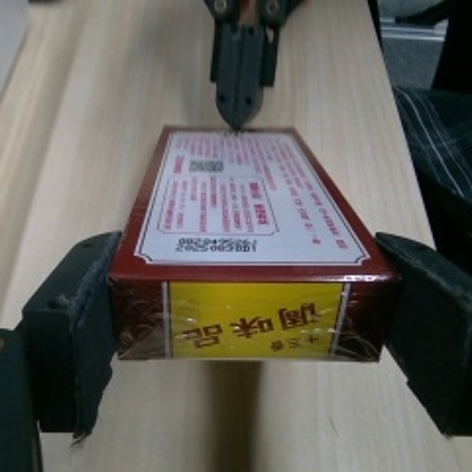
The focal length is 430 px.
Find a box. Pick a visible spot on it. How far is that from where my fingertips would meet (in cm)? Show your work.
Where the fingertips would meet: pixel (246, 264), depth ≈ 11.4 cm
Box: pixel (252, 276), depth ≈ 8.0 cm
Forward = object depth - fingertip depth = 8.0 - 11.4 = -3.4 cm
Right of the fingertips ≈ -0.2 cm
Down from the fingertips ≈ 0.0 cm
Total distance = √(forward² + right² + down²) = √((-3.4)² + (-0.2)² + 0.0²) = 3.4 cm
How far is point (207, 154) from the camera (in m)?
0.156
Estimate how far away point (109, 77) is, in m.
0.230
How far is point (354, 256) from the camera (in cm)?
8.5
